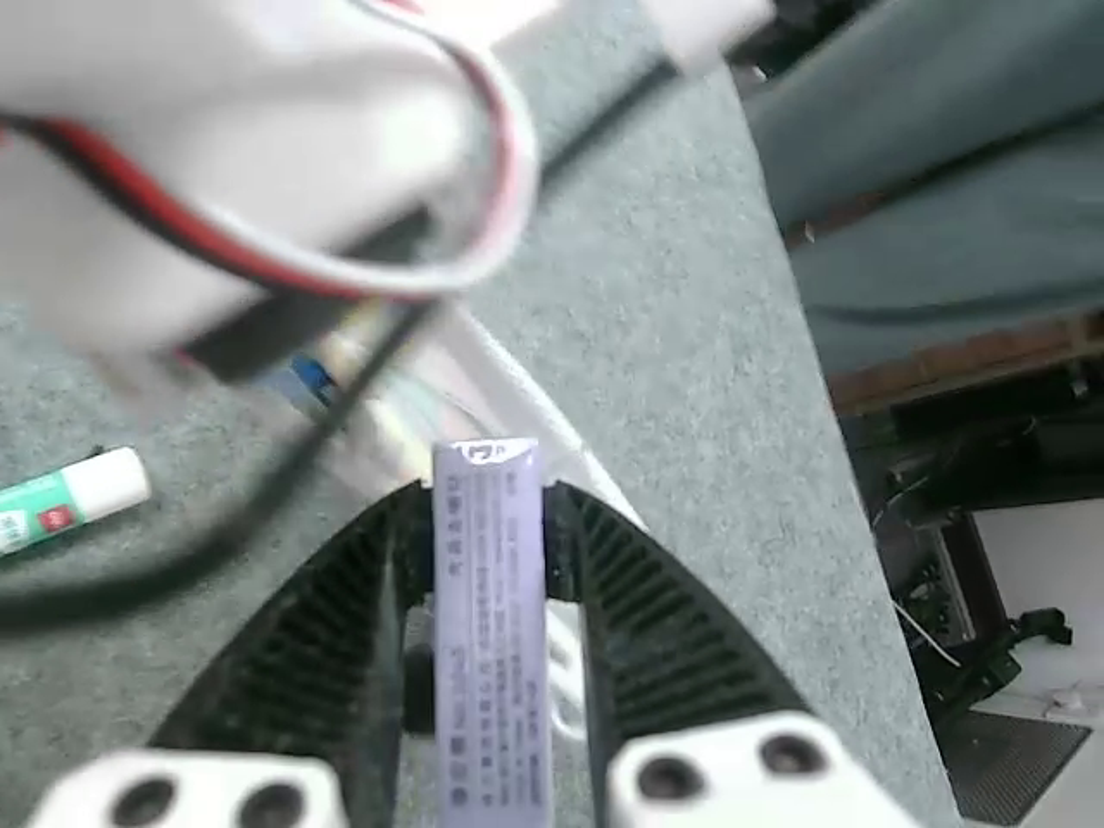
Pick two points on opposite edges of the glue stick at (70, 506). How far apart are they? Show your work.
Physical size ≈ 2.0 cm
Edge pixels: (56, 469), (78, 527)
Size in pixels = √((78 - 56)² + (527 - 469)²) = 62 px
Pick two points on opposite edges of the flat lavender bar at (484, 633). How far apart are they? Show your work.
Physical size ≈ 1.7 cm
Edge pixels: (434, 635), (545, 632)
Size in pixels = √((545 - 434)² + (635 - 632)²) = 111 px
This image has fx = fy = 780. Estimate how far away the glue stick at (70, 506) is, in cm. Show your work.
Depth = focal length × physical size / size in pixels = 780 × 2.0 / 62 = 25.2 cm
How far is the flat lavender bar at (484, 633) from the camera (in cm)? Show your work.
Depth = focal length × physical size / size in pixels = 780 × 1.7 / 111 = 11.9 cm
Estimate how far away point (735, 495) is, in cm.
41.8
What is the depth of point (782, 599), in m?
0.419
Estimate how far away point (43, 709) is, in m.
0.241
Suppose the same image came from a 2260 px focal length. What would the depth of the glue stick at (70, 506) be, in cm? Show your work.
Depth = focal length × physical size / size in pixels = 2260 × 2.0 / 62 = 72.9 cm
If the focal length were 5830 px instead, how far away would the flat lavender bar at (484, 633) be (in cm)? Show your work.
Depth = focal length × physical size / size in pixels = 5830 × 1.7 / 111 = 89.3 cm
